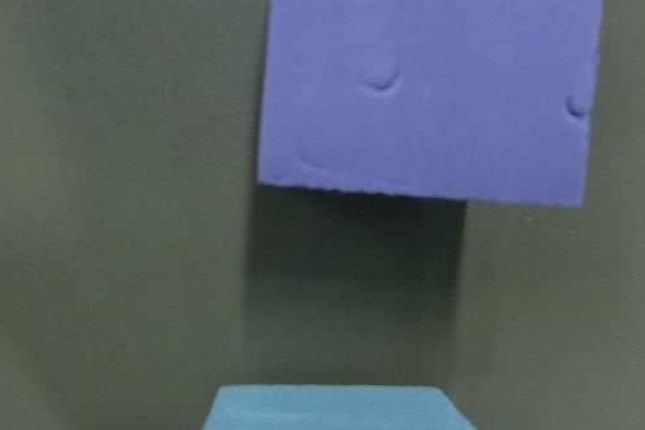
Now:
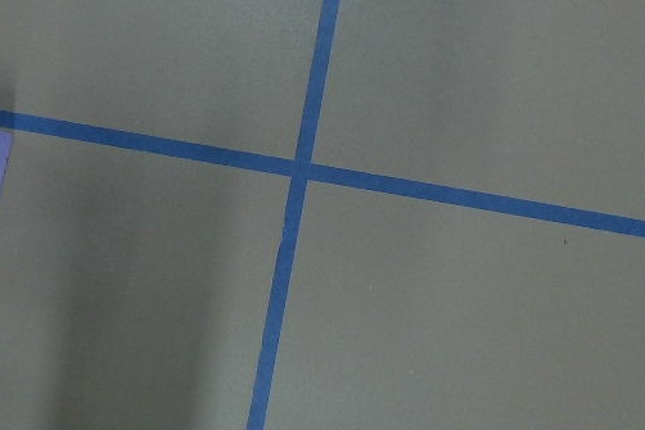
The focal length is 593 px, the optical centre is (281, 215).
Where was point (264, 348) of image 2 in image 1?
out of view
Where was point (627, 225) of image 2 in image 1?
out of view
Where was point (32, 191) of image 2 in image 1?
hidden
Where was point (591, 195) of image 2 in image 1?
out of view
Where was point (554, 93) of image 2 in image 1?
out of view
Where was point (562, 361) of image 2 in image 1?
out of view
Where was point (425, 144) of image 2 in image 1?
out of view
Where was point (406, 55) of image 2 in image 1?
out of view
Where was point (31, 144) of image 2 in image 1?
out of view
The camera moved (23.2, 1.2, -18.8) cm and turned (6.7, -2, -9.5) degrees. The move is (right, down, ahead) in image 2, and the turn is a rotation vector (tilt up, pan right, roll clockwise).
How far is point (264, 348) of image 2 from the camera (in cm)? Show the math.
Match in image 1: out of view, so can't triangulate
Depth by eye ≈ 35.2 cm
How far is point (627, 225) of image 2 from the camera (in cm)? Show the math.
Match in image 1: out of view, so can't triangulate
Depth by eye ≈ 35.5 cm
